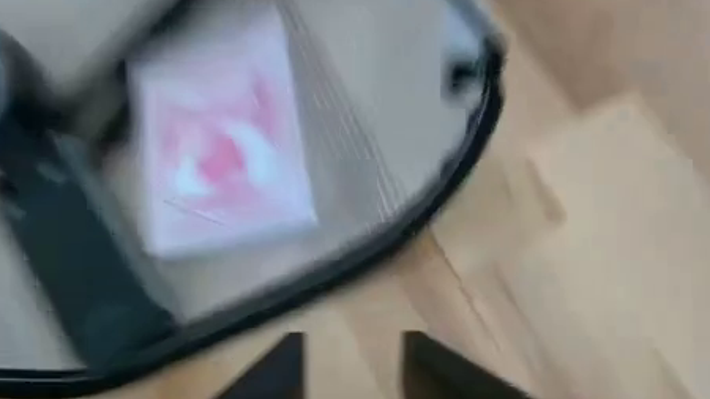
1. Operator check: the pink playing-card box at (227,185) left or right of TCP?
left
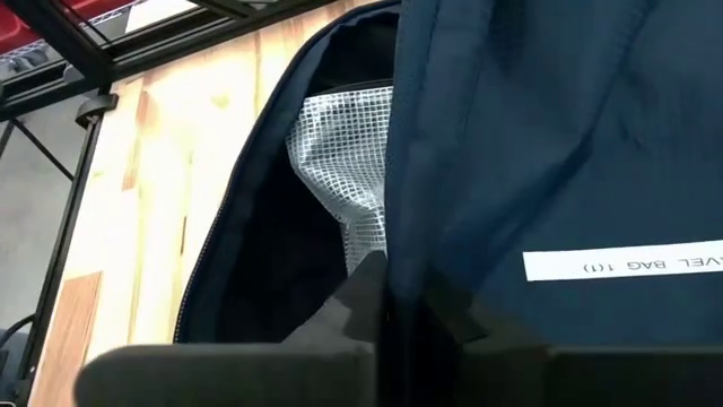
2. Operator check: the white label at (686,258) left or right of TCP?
right
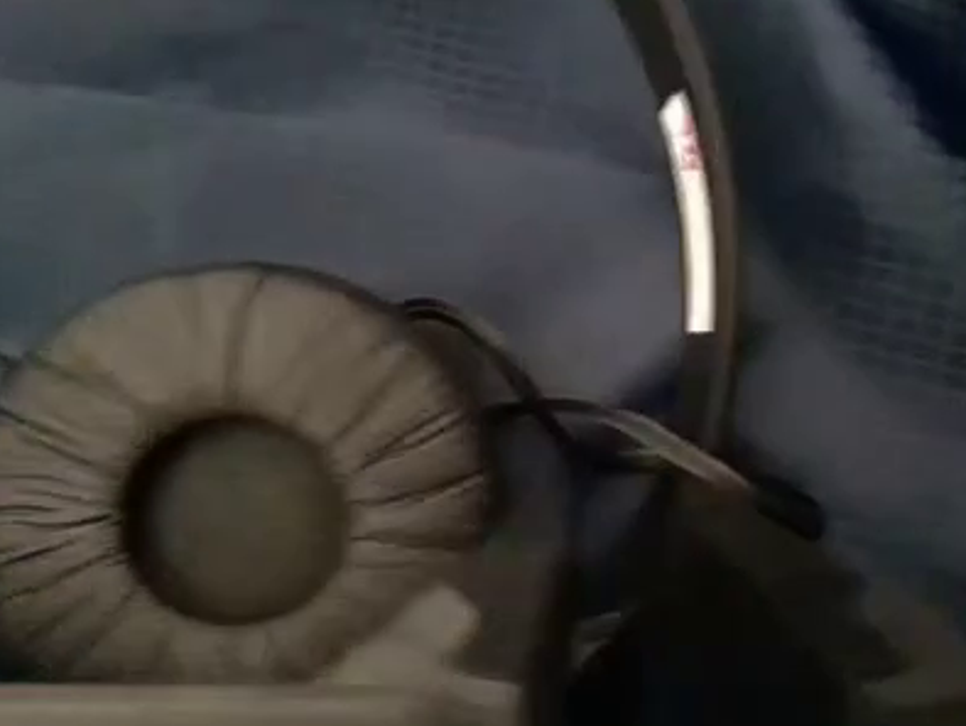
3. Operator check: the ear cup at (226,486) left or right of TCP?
left
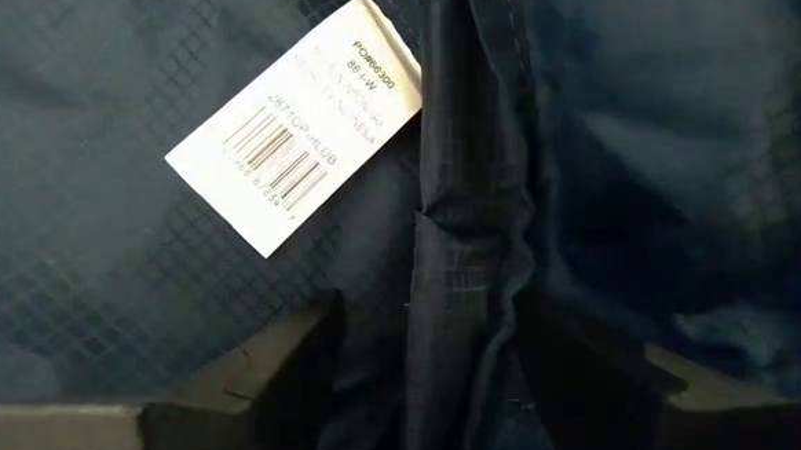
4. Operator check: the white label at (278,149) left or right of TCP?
left
